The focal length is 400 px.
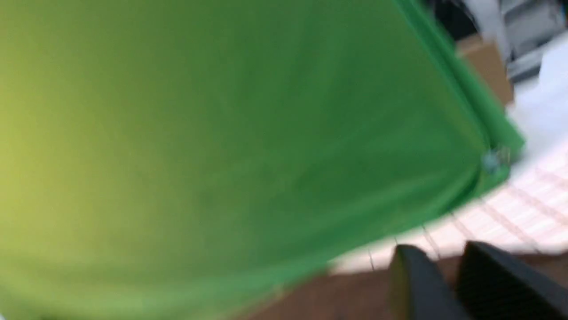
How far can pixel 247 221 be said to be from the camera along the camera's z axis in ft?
2.290

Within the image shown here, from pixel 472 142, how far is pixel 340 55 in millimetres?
245

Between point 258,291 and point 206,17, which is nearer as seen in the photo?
point 206,17

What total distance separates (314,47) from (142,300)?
567 millimetres

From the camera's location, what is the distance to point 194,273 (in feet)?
2.448

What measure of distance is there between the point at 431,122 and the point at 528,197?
0.169m

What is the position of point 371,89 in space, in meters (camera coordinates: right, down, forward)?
(0.119, -0.117, 0.607)

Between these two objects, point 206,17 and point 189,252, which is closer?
point 206,17

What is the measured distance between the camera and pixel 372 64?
0.593 meters

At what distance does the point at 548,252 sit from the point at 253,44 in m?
0.462

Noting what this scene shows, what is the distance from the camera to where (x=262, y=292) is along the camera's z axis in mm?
741

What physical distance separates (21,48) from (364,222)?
2.008ft

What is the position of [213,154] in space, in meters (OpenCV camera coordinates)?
(-0.129, -0.021, 0.659)

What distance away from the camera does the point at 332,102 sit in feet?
2.031

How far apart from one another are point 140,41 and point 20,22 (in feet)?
0.622

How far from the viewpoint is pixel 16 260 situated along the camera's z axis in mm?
769

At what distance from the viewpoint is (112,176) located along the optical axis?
685 millimetres

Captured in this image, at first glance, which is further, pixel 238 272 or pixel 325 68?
pixel 238 272

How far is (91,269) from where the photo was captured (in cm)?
75.8

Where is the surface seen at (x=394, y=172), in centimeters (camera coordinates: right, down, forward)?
(16.5, 0.8, 65.1)

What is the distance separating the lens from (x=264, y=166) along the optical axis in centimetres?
66.1
